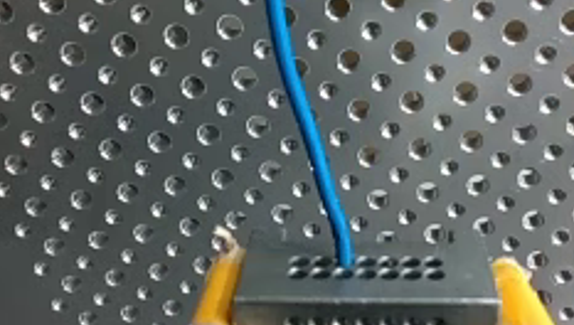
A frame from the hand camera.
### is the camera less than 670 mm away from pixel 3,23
yes

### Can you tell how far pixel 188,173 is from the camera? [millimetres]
302

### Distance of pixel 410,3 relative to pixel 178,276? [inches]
6.1

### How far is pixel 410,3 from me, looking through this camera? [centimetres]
25.8

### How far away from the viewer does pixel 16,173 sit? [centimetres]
31.2

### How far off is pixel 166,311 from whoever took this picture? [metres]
0.339

